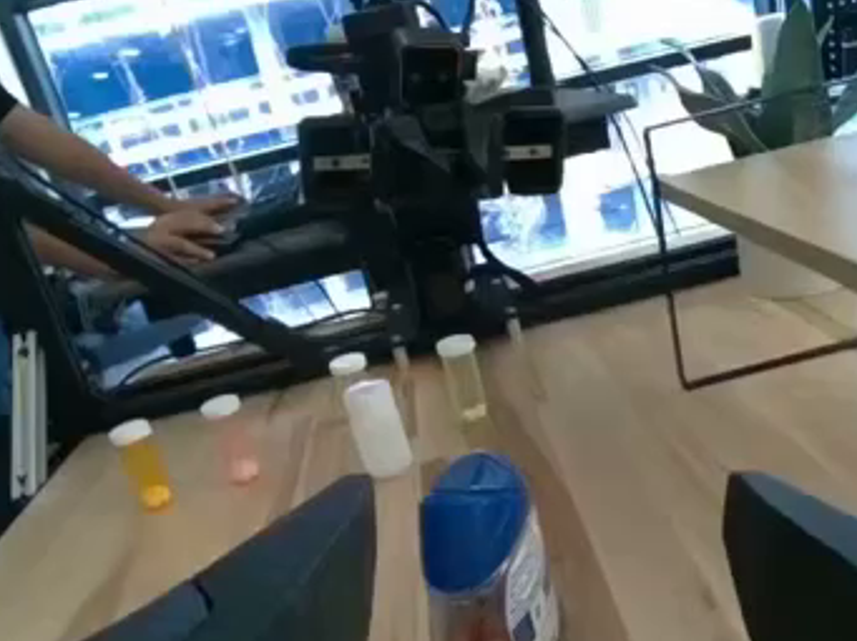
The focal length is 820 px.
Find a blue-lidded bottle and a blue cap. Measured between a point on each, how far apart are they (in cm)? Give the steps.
Blue-lidded bottle: pixel (496, 604), depth ~ 31.1 cm
Blue cap: pixel (478, 501), depth ~ 31.2 cm
Gap across the image ~ 4.0 cm
Depth gap = 31.2 - 31.1 = 0.1 cm
Straight-line distance = sqrt(gap across the image**2 + depth gap**2) = sqrt(4.0**2 + 0.1**2) = 4.0 cm
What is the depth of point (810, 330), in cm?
62.3
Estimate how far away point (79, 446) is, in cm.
74.7
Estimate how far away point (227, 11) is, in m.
3.484
